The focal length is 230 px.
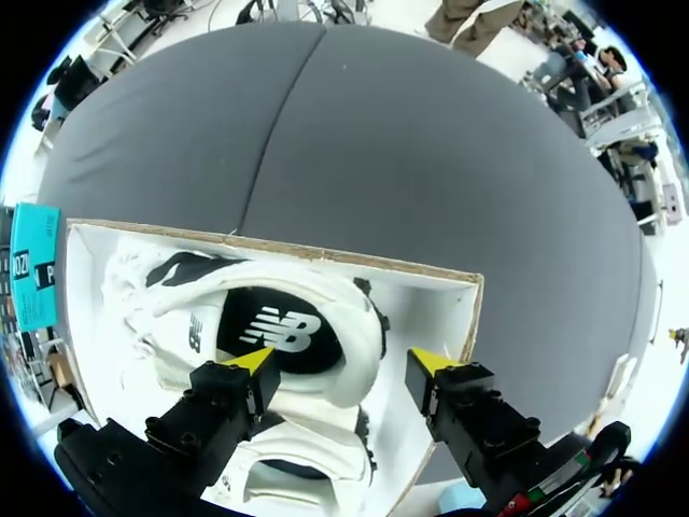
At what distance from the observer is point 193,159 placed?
195mm

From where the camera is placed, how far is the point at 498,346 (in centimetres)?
21.1

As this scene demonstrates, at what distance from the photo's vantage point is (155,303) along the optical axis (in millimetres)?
100

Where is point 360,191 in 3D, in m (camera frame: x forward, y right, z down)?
(0.204, 0.014, -0.068)

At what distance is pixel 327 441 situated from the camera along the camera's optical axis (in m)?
0.139

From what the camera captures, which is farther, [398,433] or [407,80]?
[407,80]

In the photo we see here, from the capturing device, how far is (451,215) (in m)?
0.208

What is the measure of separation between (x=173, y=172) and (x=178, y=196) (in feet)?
0.114

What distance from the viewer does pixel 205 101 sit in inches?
7.64

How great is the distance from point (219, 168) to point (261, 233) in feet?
0.295

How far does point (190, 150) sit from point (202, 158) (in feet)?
0.094

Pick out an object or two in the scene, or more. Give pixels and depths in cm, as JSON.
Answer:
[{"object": "white shoebox", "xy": [279, 249], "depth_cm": 10.1}, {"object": "dark insole", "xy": [275, 330], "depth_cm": 15.4}, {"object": "shoe", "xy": [362, 323], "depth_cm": 10.7}]

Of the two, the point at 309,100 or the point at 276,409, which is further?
the point at 309,100

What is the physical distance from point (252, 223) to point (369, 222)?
0.109 metres

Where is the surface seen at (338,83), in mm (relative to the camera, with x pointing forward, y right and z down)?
(202, -8, -209)

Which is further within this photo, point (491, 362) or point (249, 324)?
point (491, 362)

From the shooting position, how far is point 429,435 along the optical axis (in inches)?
4.34

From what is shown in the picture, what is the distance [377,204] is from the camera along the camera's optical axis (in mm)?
204
